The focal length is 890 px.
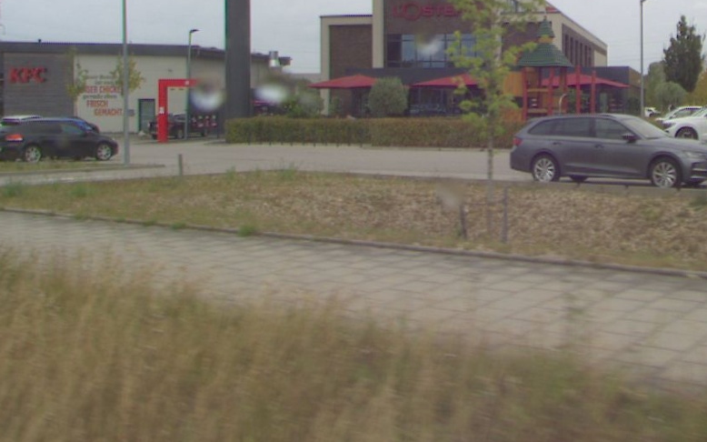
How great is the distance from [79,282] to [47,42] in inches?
2478

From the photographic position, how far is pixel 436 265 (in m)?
8.35

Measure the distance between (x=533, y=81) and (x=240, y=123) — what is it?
570 inches

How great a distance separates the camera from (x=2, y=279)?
7333 millimetres

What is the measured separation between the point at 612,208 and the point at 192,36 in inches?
1634

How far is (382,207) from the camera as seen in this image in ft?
57.4

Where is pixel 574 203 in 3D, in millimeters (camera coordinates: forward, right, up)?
(16474, 4167, 282)

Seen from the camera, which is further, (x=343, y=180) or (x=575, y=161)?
(x=343, y=180)

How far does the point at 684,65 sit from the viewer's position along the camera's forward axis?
45.3 meters

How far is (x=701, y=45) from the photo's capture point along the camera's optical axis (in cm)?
4546

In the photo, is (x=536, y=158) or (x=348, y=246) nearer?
(x=348, y=246)

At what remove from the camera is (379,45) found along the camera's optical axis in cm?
5408

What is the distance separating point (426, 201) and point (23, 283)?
11136mm

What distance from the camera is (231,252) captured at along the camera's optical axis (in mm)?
9775

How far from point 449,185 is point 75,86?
45097 mm

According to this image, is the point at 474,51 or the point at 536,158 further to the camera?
the point at 536,158

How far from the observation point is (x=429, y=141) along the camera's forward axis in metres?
35.8

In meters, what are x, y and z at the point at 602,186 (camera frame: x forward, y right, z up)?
(17.29, 4.95, 0.60)

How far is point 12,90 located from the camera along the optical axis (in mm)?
67793

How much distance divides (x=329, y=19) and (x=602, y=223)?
41.9 m

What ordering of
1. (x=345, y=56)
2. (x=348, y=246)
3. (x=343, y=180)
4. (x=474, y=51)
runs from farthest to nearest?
(x=345, y=56) → (x=343, y=180) → (x=474, y=51) → (x=348, y=246)

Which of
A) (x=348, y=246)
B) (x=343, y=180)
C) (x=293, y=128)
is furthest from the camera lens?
(x=293, y=128)

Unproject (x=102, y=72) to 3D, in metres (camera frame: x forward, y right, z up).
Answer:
(65.19, -16.99, 10.03)
